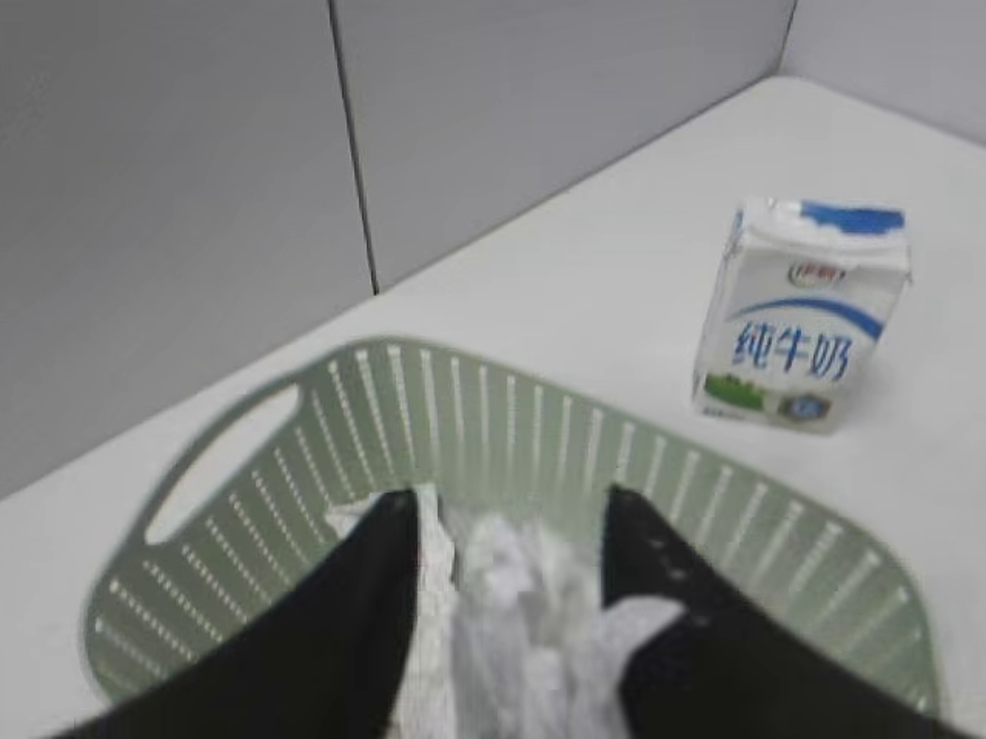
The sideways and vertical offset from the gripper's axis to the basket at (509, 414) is 0.001 meters to the right and 0.050 meters down.
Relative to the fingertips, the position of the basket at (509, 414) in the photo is higher.
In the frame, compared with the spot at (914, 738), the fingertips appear higher.
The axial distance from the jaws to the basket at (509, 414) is 0.155 meters.
